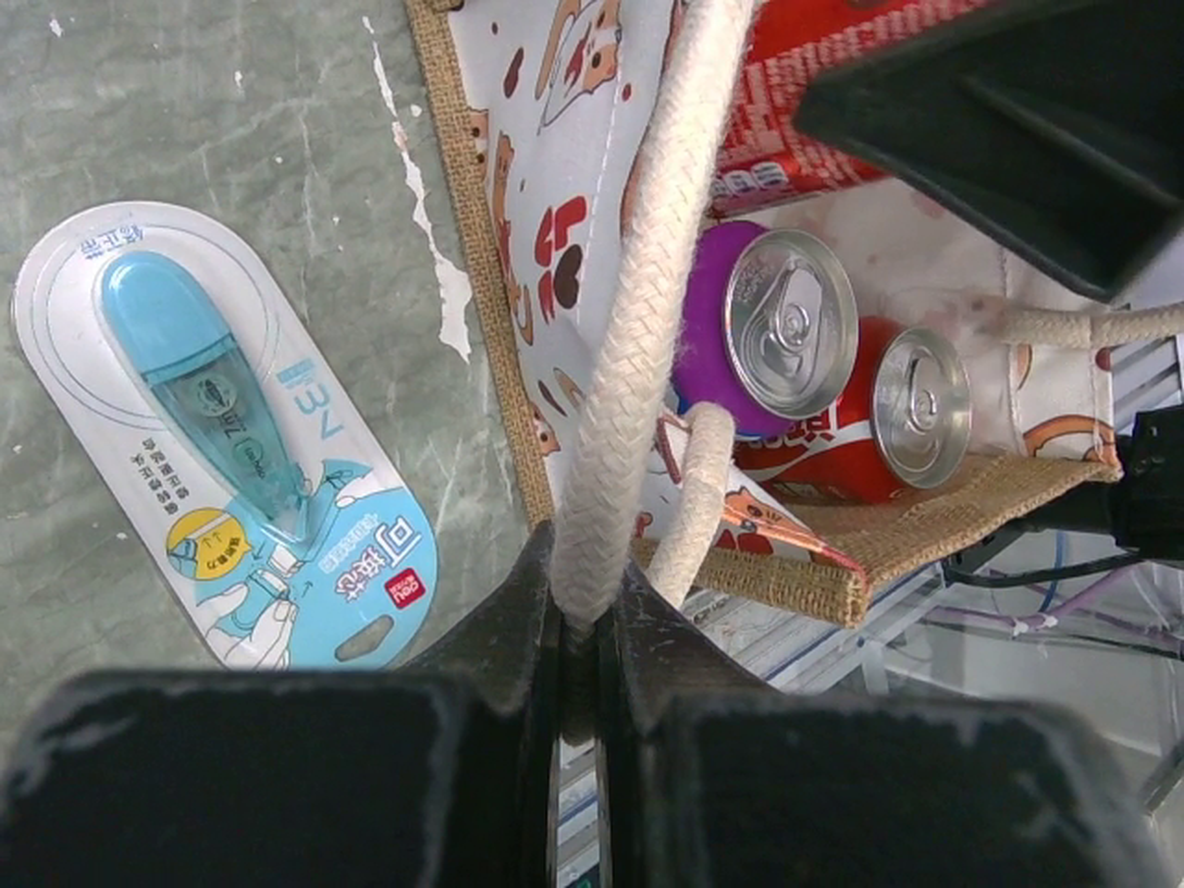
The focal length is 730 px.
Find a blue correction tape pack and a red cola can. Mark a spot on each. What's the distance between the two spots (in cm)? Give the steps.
Blue correction tape pack: pixel (272, 513), depth ~ 22.2 cm
Red cola can: pixel (894, 435), depth ~ 22.9 cm
Difference in the image plane ~ 19.5 cm
Depth difference = 22.9 - 22.2 = 0.7 cm
Total distance = sqrt(difference in the image plane**2 + depth difference**2) = sqrt(19.5**2 + 0.7**2) = 19.5 cm
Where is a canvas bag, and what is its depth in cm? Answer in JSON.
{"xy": [544, 102], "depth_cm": 19.2}
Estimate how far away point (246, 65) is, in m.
0.230
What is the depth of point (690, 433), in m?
0.169
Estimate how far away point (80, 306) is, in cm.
20.5
